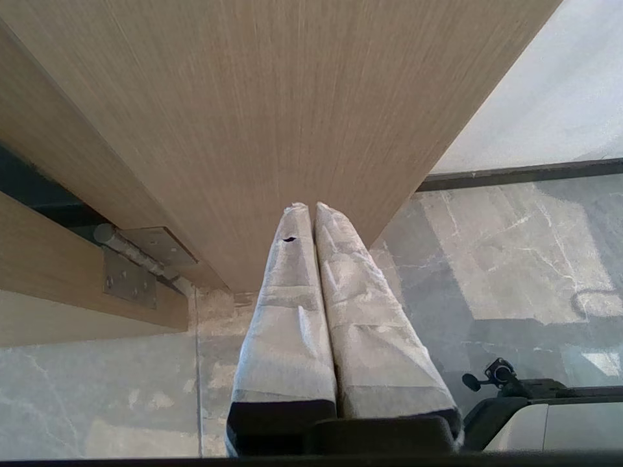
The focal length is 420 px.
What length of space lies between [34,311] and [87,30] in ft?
0.805

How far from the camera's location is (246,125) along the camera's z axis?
200 millimetres

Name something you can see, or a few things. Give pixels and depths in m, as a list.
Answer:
- door [248, 97]: 0.178 m

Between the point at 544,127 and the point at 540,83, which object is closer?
the point at 540,83

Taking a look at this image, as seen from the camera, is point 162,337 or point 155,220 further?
point 162,337

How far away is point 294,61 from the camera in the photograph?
16.1cm

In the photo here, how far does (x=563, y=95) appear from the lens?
0.527 metres

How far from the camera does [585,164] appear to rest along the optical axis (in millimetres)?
762

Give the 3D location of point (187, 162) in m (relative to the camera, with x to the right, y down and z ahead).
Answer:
(-0.068, -0.039, 0.227)

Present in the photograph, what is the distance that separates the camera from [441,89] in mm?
191

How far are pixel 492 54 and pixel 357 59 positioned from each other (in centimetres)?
5.3

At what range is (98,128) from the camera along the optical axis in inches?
7.30

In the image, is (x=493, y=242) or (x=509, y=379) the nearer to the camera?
(x=509, y=379)

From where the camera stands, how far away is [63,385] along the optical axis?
0.615 meters

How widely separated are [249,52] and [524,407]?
0.426m

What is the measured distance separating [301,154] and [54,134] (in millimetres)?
129

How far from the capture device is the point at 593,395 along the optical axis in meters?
0.450

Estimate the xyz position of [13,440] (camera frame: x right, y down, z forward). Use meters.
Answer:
(-0.447, 0.311, 0.589)
